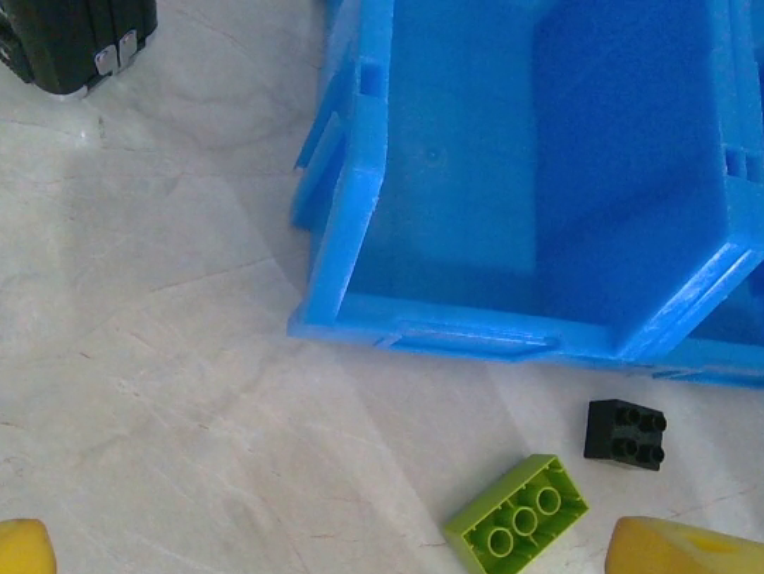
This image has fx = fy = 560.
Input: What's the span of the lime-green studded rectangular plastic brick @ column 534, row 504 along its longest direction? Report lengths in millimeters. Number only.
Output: 66
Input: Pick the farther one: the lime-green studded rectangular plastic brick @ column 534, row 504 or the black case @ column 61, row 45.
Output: lime-green studded rectangular plastic brick
